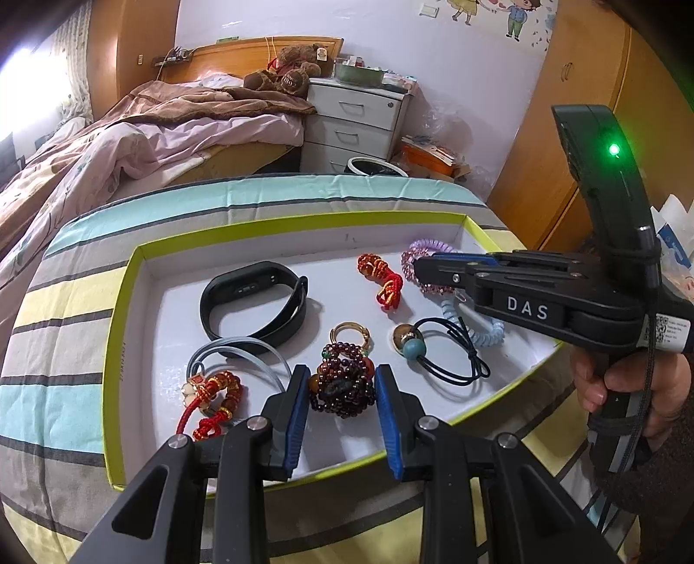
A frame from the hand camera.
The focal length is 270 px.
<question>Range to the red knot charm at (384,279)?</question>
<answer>approximately 7.2 inches</answer>
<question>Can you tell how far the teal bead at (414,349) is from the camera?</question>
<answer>approximately 5.6 inches</answer>
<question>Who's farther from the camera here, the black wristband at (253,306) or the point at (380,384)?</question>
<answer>the black wristband at (253,306)</answer>
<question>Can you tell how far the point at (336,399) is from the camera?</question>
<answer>approximately 4.4 inches</answer>
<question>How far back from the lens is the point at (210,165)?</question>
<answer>approximately 24.9 inches</answer>
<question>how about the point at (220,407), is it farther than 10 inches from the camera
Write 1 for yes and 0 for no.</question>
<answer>0</answer>
